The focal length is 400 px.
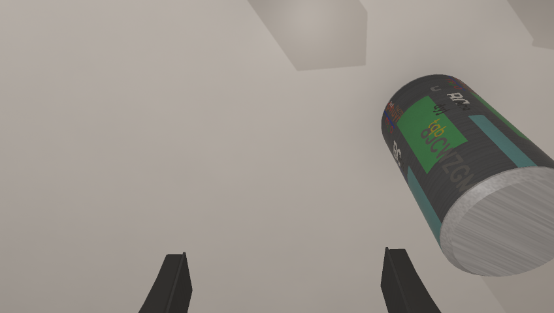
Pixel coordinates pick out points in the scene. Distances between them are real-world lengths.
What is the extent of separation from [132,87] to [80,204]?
11.5 cm

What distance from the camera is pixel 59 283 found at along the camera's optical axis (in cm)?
36.9

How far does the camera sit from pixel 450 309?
15.81 inches

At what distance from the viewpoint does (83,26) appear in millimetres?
251

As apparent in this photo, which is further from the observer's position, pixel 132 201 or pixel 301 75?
pixel 132 201

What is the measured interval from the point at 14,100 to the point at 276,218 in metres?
0.21

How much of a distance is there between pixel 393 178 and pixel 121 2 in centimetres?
22.7

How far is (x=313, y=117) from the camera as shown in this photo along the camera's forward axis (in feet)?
0.94

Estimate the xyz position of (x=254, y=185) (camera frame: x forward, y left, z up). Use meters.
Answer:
(0.317, 0.018, -0.023)

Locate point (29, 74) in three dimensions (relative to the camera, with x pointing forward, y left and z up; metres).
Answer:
(0.266, 0.162, 0.054)

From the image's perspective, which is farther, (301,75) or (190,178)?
(190,178)

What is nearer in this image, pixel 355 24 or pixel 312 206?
pixel 355 24

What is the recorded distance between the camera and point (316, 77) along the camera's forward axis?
272 mm

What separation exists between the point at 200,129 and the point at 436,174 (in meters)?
0.16

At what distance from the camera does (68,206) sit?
1.060 feet

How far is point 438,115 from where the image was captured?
0.23 meters

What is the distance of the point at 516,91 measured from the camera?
11.06 inches
